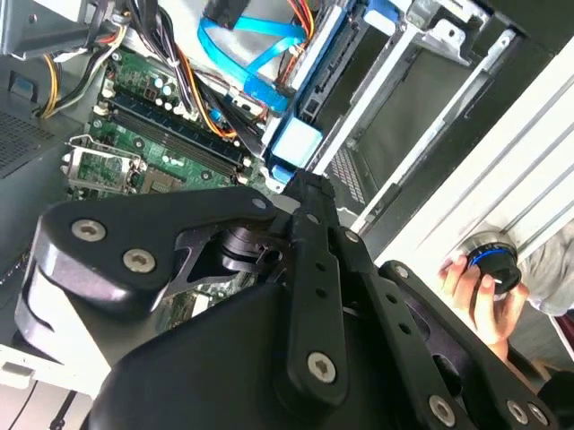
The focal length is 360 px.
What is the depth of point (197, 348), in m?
0.063
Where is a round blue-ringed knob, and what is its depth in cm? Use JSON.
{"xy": [495, 260], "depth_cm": 41.7}
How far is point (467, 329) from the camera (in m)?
0.103
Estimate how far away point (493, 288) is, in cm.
40.2
